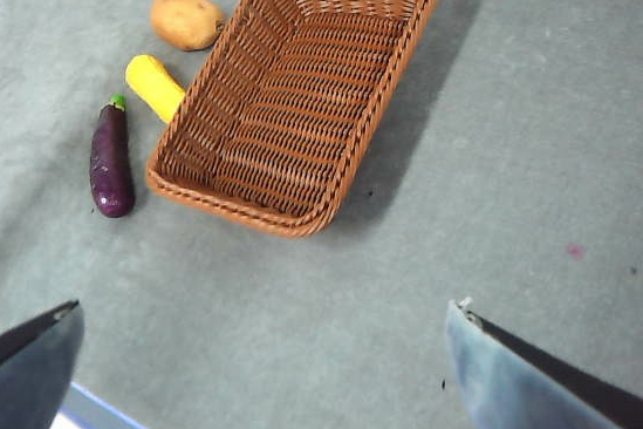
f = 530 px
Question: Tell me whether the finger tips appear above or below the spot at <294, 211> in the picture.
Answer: below

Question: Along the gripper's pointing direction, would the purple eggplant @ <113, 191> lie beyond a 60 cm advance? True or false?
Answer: false

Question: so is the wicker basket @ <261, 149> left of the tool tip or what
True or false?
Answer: true

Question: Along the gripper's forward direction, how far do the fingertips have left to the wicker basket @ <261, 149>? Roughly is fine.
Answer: 39 cm

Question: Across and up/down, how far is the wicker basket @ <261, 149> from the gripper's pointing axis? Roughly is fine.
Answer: left 1 cm, down 6 cm

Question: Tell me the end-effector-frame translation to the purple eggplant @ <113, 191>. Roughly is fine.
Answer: left 16 cm, down 10 cm, forward 38 cm

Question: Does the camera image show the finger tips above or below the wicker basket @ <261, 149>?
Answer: below

